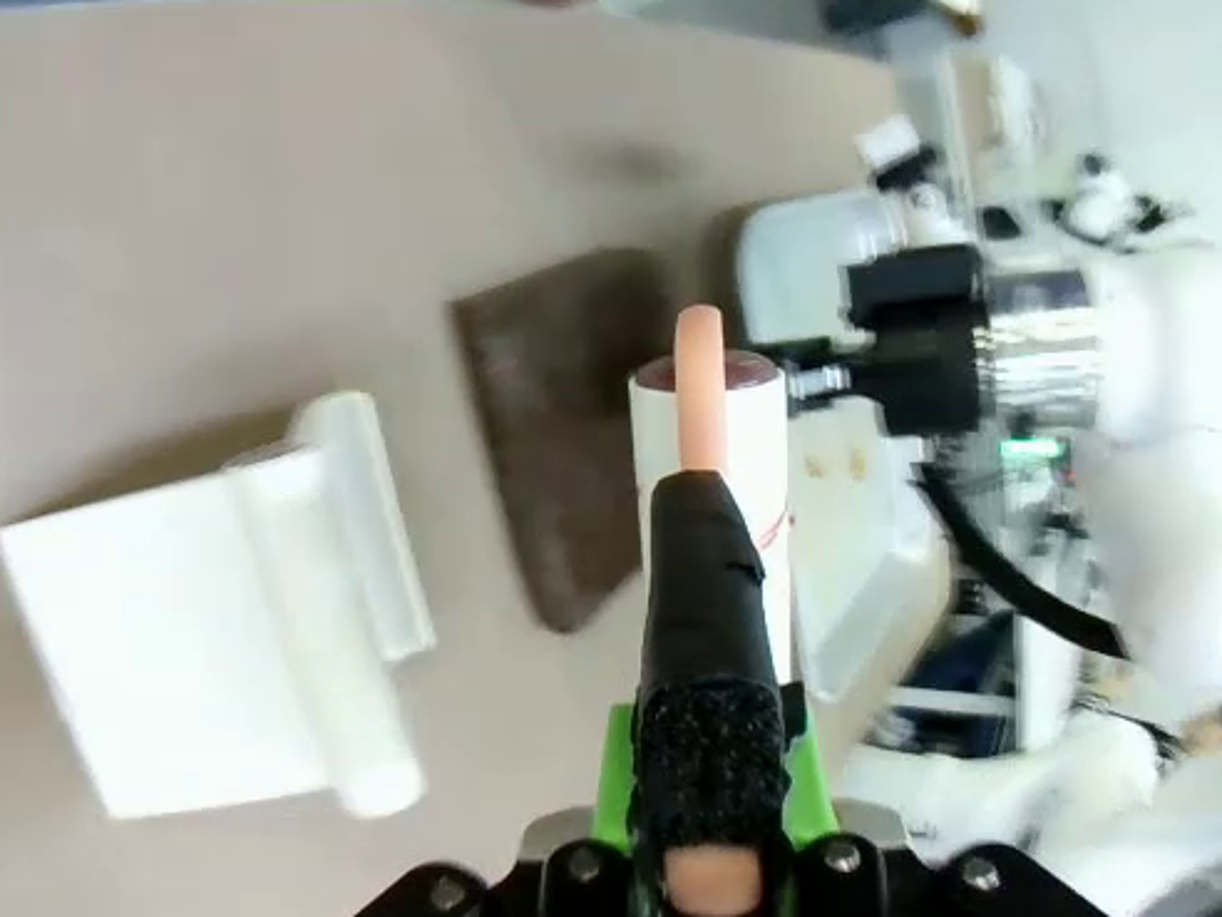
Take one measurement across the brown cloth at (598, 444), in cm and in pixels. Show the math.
Real span ≈ 16.0 cm
Endpoints: (552, 266), (632, 571)
Span in pixels = √((632 - 552)² + (571 - 266)²) = 315 px
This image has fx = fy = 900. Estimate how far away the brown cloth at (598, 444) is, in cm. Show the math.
Distance from the camera = focal length × real span / span in pixels = 900 × 16.0 / 315 = 45.7 cm
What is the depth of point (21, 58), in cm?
21.8
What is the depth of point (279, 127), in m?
0.304
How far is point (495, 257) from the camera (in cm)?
40.1
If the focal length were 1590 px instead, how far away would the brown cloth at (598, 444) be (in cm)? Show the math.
Distance from the camera = focal length × real span / span in pixels = 1590 × 16.0 / 315 = 80.8 cm
